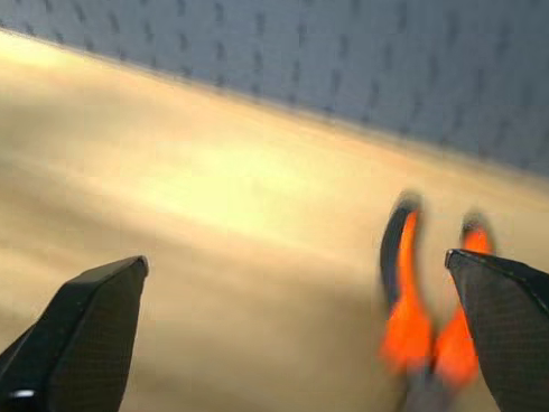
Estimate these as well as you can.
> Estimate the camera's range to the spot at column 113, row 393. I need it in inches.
3.1 inches
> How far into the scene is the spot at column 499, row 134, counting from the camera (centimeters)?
25.0 centimeters
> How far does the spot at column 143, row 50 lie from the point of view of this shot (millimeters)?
281 millimeters
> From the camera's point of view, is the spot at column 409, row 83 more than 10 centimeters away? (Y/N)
Y
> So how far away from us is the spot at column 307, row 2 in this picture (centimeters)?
22.7 centimeters
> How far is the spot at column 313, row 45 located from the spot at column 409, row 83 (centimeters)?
5.6 centimeters
